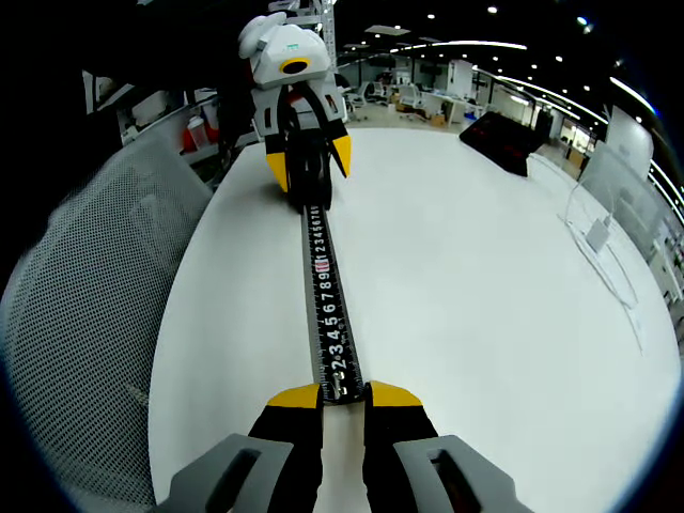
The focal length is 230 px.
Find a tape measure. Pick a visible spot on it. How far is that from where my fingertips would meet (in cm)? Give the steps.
Where the fingertips would meet: at (350, 374), depth ≈ 12.5 cm
Tape measure: at (333, 350), depth ≈ 13.4 cm
Ahead = object depth - fingertip depth = 13.4 - 12.5 = 0.9 cm
Right of the fingertips ≈ -1.0 cm
Down from the fingertips ≈ -1.3 cm
Distance = √(ahead² + right² + down²) = √(0.9² + (-1.0)² + (-1.3)²) = 1.9 cm
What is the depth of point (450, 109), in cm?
296.6
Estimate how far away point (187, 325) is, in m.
0.150
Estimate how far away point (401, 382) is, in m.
0.123
